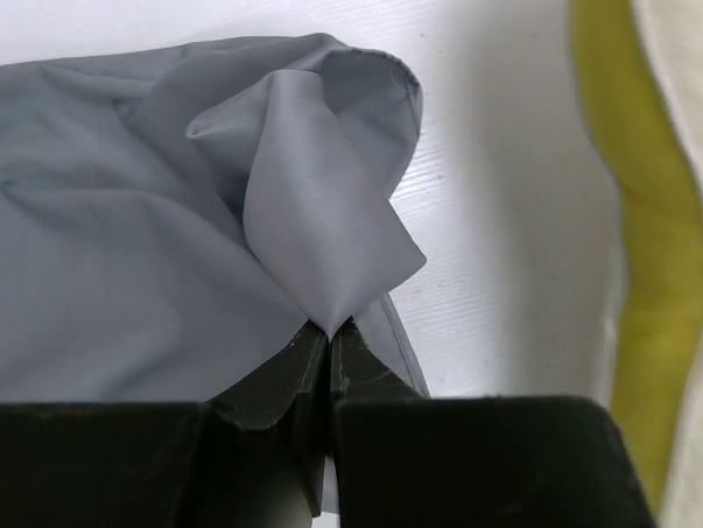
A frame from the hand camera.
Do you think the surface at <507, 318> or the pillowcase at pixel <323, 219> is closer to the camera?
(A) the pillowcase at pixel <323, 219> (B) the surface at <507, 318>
(A)
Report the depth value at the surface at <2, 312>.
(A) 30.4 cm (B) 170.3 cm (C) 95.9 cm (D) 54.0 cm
(A)
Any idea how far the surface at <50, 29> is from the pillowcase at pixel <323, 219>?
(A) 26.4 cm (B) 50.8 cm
(A)
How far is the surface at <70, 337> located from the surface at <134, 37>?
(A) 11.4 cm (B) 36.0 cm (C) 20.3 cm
(C)
